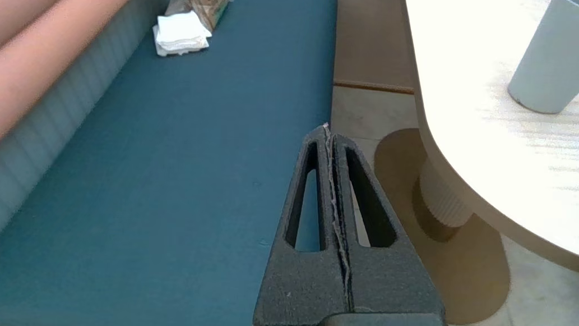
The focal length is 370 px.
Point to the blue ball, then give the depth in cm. I can't find the blue ball in this picture.
Locate the cup and estimate the distance from the camera (cm). 572,53, 32.7 cm
Is the camera closer to the spot at 387,93 than to the spot at 527,138? Reply YES or NO. NO
Range to the spot at 242,198? In cm, please. It's 67.0 cm away.
